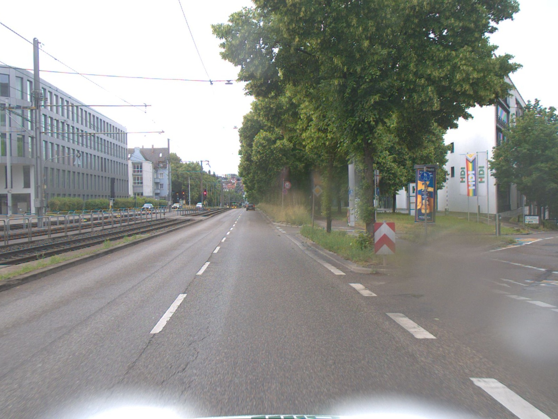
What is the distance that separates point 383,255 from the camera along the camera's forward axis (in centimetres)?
1417

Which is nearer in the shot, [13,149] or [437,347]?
[437,347]

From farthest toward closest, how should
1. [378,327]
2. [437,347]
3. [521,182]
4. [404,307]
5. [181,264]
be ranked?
[521,182], [181,264], [404,307], [378,327], [437,347]

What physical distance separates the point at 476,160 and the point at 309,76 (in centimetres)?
4134

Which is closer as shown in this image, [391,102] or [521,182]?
[391,102]

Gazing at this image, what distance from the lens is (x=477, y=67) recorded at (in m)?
15.0

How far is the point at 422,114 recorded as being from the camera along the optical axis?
16.5 metres

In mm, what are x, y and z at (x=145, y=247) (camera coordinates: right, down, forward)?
(-4624, 1255, 19433)

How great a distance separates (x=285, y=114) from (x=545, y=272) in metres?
16.3

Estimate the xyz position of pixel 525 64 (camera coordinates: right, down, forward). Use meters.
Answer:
(7.04, -3.94, 16.25)

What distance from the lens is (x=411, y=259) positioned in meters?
14.1

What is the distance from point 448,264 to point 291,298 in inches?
286

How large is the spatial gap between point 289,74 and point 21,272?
369 inches

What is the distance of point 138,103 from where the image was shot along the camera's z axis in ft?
117

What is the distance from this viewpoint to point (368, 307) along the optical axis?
337 inches

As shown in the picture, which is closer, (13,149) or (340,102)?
(340,102)

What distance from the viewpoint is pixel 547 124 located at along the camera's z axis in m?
63.3

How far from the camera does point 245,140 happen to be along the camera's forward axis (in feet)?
175

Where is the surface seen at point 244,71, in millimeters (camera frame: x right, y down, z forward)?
(-987, -3800, 16258)

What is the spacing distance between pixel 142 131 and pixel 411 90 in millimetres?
23651

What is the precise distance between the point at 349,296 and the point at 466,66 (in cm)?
800

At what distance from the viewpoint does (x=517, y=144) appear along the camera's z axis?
2486 inches

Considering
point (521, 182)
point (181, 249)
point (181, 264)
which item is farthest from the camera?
point (521, 182)
